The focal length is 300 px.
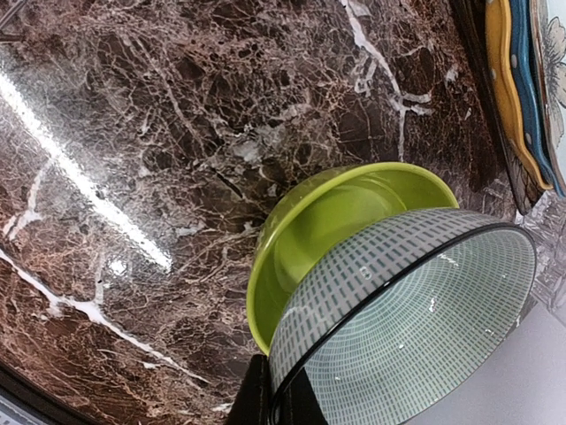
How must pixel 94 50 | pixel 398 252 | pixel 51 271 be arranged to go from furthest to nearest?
pixel 51 271
pixel 94 50
pixel 398 252

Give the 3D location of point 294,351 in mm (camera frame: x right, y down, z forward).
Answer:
(5, 34, 70)

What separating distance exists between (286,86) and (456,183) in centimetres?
13.8

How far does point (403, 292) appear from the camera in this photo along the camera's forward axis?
127mm

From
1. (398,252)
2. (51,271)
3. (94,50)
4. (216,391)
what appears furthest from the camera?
(216,391)

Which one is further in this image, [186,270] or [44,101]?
[186,270]

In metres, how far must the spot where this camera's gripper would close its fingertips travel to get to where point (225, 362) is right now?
0.12

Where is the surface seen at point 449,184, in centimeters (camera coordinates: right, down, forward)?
(12.0, -2.0, 18.5)

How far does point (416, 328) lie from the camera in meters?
0.13

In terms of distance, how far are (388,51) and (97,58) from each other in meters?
0.15

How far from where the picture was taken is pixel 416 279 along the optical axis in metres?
0.12

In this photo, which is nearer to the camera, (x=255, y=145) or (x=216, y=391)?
(x=255, y=145)

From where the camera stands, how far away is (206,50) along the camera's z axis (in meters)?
0.12

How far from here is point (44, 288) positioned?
0.14m

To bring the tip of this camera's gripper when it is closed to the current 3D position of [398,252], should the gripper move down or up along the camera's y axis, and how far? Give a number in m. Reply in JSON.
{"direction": "up", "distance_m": 0.042}

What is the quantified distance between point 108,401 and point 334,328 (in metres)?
0.23

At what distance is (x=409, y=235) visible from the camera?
7.2 centimetres

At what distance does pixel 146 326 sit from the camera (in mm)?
166

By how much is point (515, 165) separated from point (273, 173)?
176 millimetres

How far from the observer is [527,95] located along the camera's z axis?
11.4cm

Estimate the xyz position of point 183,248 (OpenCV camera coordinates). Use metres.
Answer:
(-0.048, 0.018, 0.154)

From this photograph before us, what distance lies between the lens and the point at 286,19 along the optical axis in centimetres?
12.4

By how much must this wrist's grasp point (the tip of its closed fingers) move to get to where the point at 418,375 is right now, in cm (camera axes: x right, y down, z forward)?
(6.8, 2.6, 2.6)

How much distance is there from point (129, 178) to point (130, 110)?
33 mm

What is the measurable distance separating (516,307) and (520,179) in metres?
0.14

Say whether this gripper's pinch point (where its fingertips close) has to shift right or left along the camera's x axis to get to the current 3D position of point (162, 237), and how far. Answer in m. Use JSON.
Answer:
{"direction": "left", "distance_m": 0.058}
